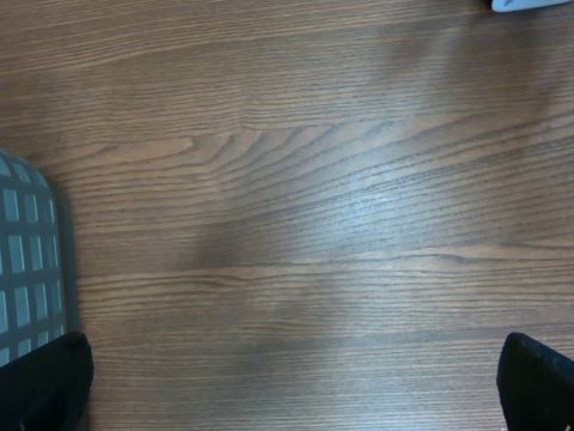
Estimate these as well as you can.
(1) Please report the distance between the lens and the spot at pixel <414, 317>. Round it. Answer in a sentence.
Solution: The range from the camera to the spot at pixel <414, 317> is 34 centimeters.
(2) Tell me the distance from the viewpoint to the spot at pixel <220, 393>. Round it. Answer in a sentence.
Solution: The z-distance from the camera to the spot at pixel <220, 393> is 35 centimeters.
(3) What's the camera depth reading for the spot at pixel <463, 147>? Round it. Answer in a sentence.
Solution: The camera is separated from the spot at pixel <463, 147> by 35 centimeters.
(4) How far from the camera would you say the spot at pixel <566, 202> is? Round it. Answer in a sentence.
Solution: Looking through the camera, the spot at pixel <566, 202> is about 34 centimeters away.
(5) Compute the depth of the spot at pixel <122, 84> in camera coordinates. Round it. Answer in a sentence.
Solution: The distance from the camera to the spot at pixel <122, 84> comes out to 37 centimeters.
